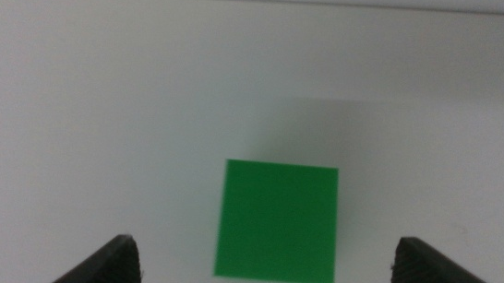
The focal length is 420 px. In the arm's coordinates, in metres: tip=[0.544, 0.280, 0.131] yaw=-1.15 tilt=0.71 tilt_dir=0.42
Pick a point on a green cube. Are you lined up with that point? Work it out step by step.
Green cube: pixel (278, 222)
Spot straight below the gripper: (257, 282)
Error right in the image ≈ 0.010 m
Error up in the image ≈ 0.024 m
Image right, in the arm's axes = (cos(yaw), sin(yaw)) = (cos(-1.15), sin(-1.15)) = (0.408, -0.913)
Image up, in the arm's axes = (-sin(yaw), cos(yaw)) = (0.913, 0.408)
Move = error right × image right + error up × image up = 0.010 × (0.408, -0.913) + 0.024 × (0.913, 0.408) = (0.026, 0.001) m
Target = tip + move = (0.544, 0.280) + (0.026, 0.001) = (0.570, 0.281) m
Distance to move = √(0.026² + 0.001²) = 0.026 m
Lined up (within 0.02 m)? 0.026 ≥ 0.02, so no
